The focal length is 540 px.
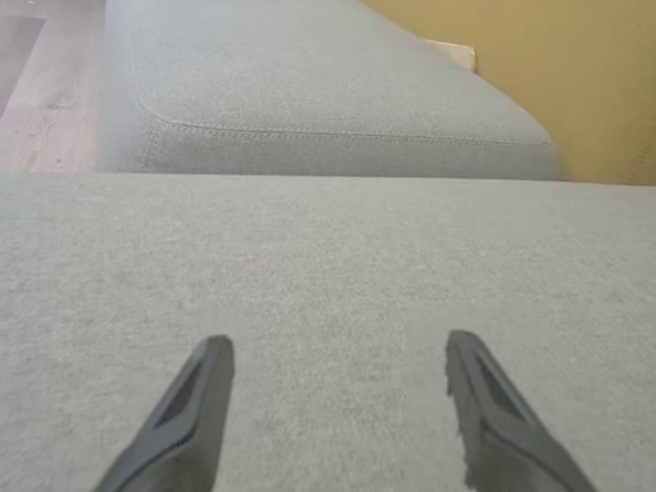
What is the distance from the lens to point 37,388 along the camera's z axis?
0.604ft

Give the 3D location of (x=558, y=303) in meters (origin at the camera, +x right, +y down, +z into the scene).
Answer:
(0.119, 0.030, 0.276)

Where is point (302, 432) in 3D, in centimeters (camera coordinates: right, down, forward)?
(-0.9, 6.6, 18.4)

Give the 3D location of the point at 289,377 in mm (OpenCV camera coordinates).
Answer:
(-15, 51, 205)

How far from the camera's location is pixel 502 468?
0.239 feet

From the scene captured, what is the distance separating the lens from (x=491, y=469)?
7.5 centimetres

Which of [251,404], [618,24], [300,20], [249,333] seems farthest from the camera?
[300,20]

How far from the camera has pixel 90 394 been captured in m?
0.185

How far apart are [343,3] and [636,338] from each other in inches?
39.98

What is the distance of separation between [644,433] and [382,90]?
53.2cm

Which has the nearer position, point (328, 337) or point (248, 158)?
point (328, 337)

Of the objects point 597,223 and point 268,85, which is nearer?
point 597,223

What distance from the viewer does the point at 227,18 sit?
0.810 meters

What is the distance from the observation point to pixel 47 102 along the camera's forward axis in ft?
4.598

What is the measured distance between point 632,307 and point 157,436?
0.920 ft

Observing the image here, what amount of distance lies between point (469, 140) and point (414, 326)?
1.500 feet

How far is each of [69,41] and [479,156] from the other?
1.712 meters

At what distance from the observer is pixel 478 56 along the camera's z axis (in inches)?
38.14

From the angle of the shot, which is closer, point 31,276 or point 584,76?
point 31,276

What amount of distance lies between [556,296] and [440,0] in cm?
96.4

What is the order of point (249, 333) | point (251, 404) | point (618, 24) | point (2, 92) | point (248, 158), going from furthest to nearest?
point (2, 92) > point (618, 24) > point (248, 158) > point (249, 333) > point (251, 404)

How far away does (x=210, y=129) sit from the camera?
551 millimetres

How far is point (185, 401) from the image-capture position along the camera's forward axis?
0.085 meters
